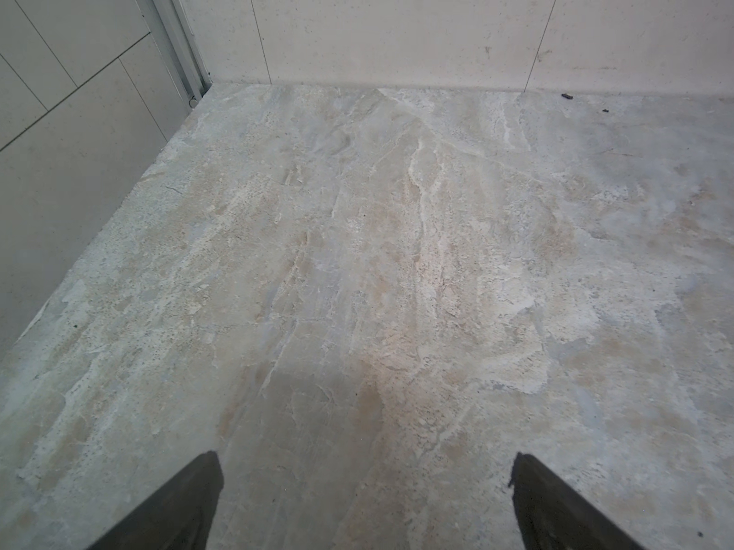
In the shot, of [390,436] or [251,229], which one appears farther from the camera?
[251,229]

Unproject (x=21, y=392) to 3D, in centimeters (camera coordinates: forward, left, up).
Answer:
(17.0, 19.0, -6.0)

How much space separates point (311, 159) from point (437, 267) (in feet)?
0.49

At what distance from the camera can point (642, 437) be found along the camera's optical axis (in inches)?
5.63

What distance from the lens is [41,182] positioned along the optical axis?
9.67 inches

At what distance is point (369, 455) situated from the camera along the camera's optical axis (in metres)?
0.14

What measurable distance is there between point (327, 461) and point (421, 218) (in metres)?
0.16

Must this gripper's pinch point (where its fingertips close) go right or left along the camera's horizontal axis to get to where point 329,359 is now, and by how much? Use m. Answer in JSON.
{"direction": "left", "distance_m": 0.022}

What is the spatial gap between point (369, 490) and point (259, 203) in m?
0.20

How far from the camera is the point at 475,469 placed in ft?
0.46

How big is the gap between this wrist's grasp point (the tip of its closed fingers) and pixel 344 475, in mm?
60

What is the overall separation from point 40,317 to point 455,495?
26.4cm

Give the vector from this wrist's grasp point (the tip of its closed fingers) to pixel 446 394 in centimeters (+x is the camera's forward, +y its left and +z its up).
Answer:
(6.5, -4.1, -0.5)

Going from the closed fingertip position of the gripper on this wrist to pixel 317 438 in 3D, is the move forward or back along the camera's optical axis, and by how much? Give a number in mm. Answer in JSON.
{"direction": "forward", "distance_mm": 57}

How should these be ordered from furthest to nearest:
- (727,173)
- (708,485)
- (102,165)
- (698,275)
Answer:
1. (102,165)
2. (727,173)
3. (698,275)
4. (708,485)

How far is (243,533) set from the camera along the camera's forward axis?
131 millimetres

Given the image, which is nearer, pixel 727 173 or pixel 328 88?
pixel 727 173

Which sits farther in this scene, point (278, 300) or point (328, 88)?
point (328, 88)

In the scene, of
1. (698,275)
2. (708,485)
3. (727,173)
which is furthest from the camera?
(727,173)

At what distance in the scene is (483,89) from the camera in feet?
1.17

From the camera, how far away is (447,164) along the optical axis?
259 mm

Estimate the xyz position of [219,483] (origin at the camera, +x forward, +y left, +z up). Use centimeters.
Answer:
(9.1, 4.4, -5.8)

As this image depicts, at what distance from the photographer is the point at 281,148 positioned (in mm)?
285

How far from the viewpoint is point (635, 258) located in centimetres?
19.8

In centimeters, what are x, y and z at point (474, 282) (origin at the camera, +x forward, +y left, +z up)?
(19.4, -6.8, -0.5)

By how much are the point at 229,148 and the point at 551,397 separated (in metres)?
0.31

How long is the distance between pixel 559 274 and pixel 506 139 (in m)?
0.14
